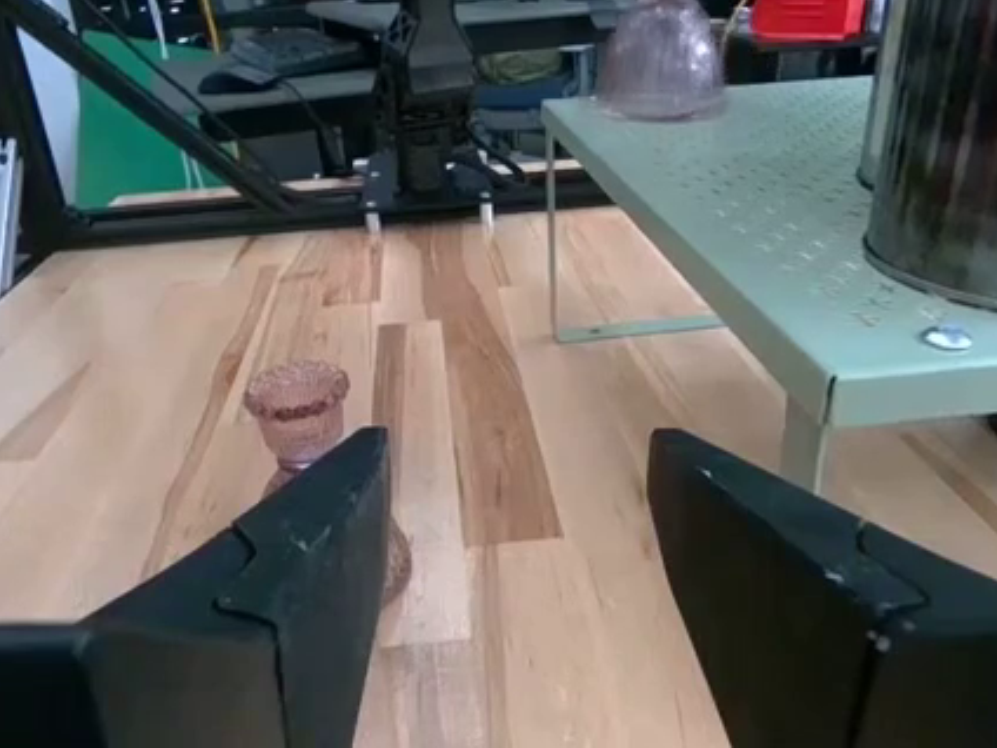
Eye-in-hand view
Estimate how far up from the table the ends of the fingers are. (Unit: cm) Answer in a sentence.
I'd estimate 16.7 centimeters.
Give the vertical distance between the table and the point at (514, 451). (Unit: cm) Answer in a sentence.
Its height is 0.0 centimeters.
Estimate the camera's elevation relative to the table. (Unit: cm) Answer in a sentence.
The camera is at 23.3 centimeters.
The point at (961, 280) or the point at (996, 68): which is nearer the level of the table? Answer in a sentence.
The point at (961, 280) is lower.
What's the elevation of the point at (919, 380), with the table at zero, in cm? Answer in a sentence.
It's 15.1 centimeters up.
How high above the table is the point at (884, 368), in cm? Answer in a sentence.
It's 15.4 centimeters up.
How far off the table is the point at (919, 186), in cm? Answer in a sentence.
It's 17.7 centimeters up.
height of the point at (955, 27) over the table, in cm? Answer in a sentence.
Its height is 21.2 centimeters.
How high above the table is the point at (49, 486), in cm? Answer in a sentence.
It's 0.0 centimeters up.
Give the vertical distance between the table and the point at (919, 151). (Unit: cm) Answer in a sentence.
It's 18.5 centimeters up.
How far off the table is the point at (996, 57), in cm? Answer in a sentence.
Its height is 20.7 centimeters.
